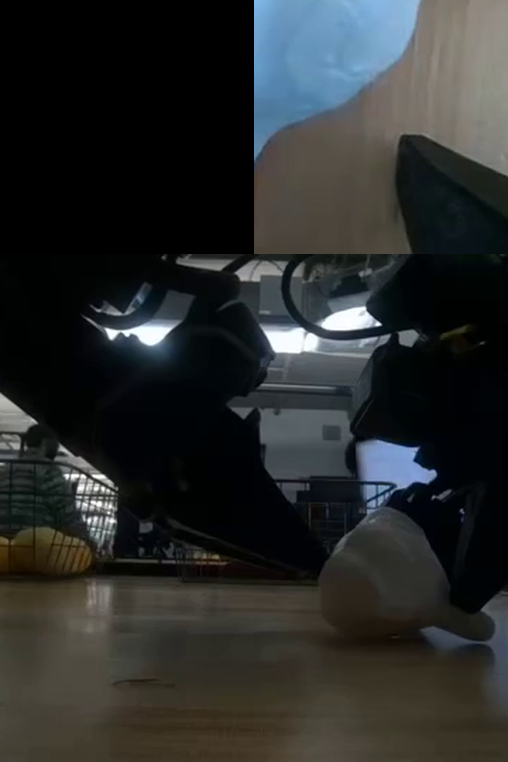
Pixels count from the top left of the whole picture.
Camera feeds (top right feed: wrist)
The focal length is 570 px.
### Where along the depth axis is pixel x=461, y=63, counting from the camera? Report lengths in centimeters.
Around 11.7 cm.

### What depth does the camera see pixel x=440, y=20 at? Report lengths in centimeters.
I'd estimate 11.8 cm.

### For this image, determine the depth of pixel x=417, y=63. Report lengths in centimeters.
11.8 cm from the camera.

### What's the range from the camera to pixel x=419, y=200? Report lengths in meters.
It's roughly 0.103 m from the lens.

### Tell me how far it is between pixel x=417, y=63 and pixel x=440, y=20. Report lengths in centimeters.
Approximately 1.0 cm.

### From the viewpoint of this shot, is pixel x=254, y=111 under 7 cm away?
No.

